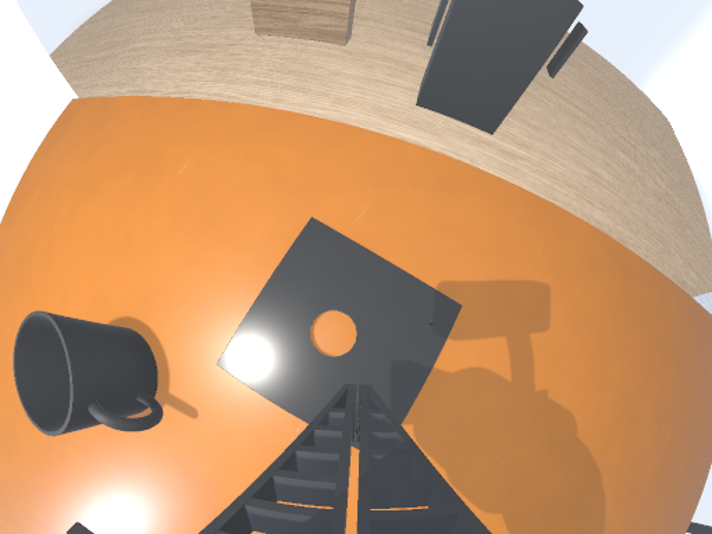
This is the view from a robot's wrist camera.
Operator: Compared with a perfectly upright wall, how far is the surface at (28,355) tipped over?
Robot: approx. 0 deg
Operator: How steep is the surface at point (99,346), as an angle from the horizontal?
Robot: approx. 90 deg
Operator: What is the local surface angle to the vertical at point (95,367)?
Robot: approx. 0 deg
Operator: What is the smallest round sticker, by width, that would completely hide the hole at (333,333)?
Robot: approx. 0.040m
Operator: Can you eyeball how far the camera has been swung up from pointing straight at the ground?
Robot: approx. 17 deg
